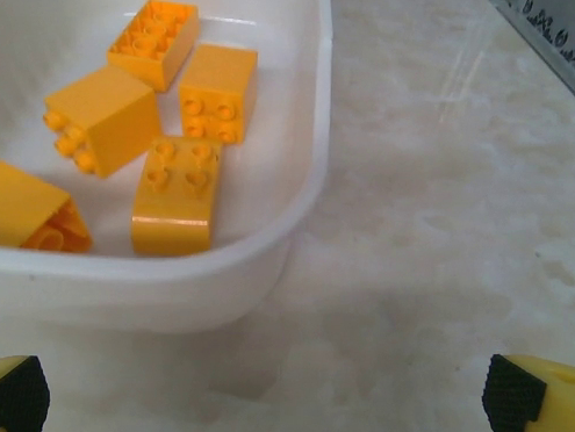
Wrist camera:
For this photo, is the white container @ <127, 283> or the spot at pixel <429, 210> closer to the camera?
The white container @ <127, 283>
depth from camera for the spot at pixel <263, 303>
Measure in centimetres. Roughly is fine.
18 centimetres
Please report the distance between the lens and the spot at pixel <290, 401>. Measure in centimetres. Roughly is fine.
16 centimetres
Estimate the camera's range to the spot at pixel <124, 203>. Measure in centimetres. Roughly is fine.
21 centimetres
Distance from camera to the spot at pixel <409, 171> minus distance to the spot at pixel <33, 395>: what is it? Measure in centimetres. Roughly is fine.
15 centimetres
Please tell me the depth of the spot at pixel <457, 164> as seen from the camera. Measure in centimetres. Roughly is fine.
24 centimetres
